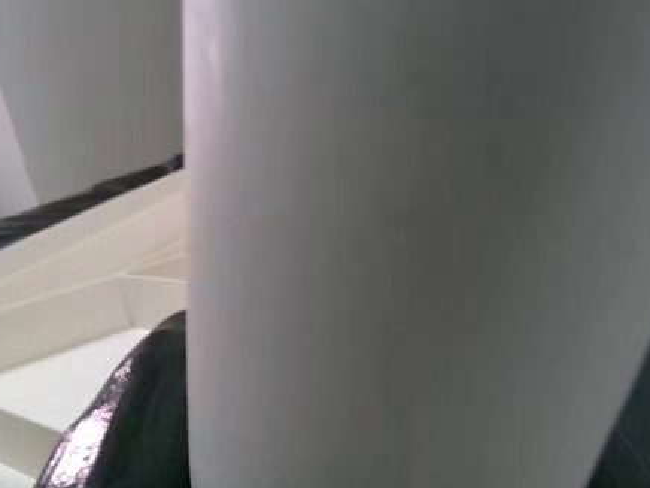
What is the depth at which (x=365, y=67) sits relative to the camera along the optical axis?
45 mm

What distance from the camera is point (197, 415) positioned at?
0.180 feet

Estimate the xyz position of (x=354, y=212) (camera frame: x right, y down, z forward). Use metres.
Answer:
(0.002, -0.002, 0.049)

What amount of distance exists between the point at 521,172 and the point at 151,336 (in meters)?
0.048

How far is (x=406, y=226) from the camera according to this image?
0.049 metres

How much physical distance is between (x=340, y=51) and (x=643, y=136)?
0.079ft

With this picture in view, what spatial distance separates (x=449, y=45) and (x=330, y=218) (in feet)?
0.051

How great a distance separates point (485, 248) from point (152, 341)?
0.043m

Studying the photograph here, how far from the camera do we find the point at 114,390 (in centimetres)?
6.5

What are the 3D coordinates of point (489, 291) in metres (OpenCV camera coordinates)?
(0.014, 0.004, 0.051)

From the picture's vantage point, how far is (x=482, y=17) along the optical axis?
0.043 metres

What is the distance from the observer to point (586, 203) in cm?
4.9

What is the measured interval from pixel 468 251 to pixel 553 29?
1.7 centimetres

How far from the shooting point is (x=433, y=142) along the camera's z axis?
4.6 cm

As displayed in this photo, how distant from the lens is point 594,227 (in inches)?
1.98

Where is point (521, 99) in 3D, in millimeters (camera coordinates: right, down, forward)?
(14, -10, 45)

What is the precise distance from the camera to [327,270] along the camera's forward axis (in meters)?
0.051
